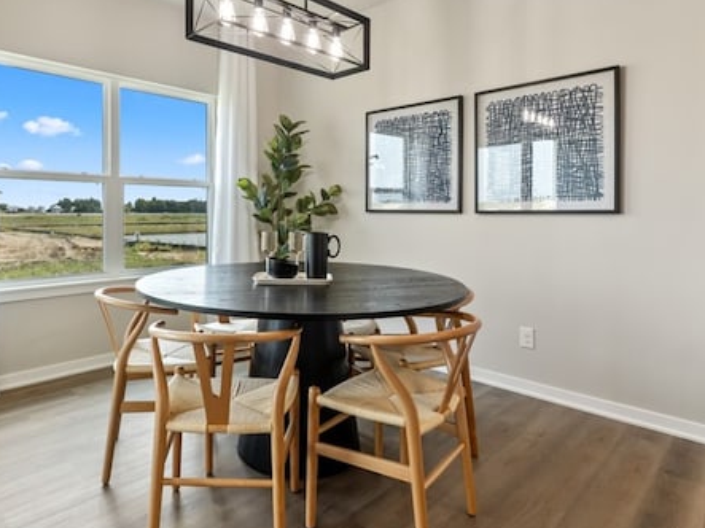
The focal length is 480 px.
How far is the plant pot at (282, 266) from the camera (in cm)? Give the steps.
Endpoints: (266, 267), (298, 269)
Real span ≈ 14.5 cm
Apparent span = √((298 − 266)² + (269 − 267)²) = 32 px
Depth = focal length × real span ÷ apparent span = 480 × 14.5 ÷ 32 = 217.5 cm
